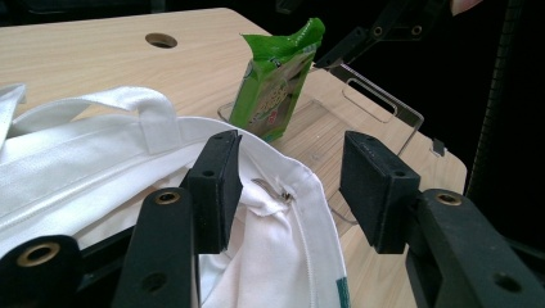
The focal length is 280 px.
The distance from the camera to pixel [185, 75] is 408 mm.
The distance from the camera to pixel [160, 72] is 391 mm.
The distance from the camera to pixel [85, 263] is 60 mm.
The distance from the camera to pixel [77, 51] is 365 mm.
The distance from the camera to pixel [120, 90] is 170 mm.
